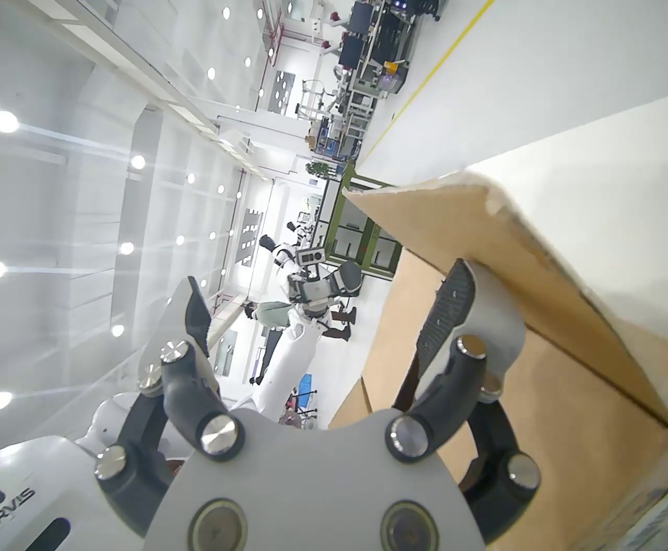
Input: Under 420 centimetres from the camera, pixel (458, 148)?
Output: Yes
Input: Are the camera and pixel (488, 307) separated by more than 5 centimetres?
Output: Yes
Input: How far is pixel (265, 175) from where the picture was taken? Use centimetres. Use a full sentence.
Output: The camera is separated from pixel (265, 175) by 717.7 centimetres.
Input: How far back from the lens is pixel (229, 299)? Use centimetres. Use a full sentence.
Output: The estimated depth of pixel (229, 299) from the camera is 723.0 centimetres.
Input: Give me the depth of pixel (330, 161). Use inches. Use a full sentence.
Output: Pixel (330, 161) sits 244.2 inches from the camera.
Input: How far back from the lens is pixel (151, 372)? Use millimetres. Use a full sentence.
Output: Pixel (151, 372) appears at a camera distance of 77 millimetres.
